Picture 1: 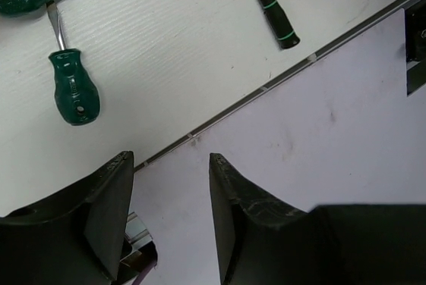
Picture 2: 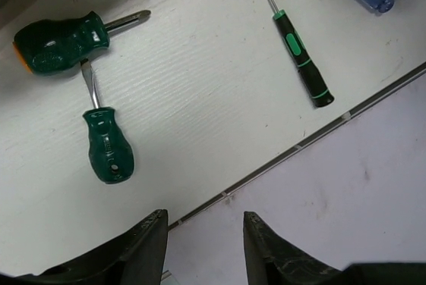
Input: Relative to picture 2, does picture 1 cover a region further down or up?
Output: down
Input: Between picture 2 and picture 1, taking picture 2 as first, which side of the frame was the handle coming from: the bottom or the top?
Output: the bottom
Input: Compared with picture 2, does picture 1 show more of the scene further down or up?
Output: down
